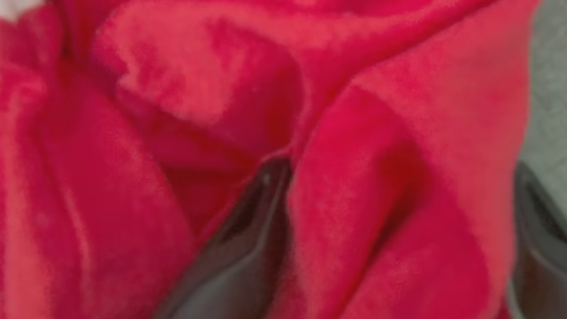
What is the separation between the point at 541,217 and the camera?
0.080 meters

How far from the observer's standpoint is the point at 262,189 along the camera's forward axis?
91 millimetres

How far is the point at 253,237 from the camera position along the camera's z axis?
0.083m

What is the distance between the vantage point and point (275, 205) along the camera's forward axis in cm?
8.8

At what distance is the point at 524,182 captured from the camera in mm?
83

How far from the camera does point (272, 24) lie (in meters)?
0.081
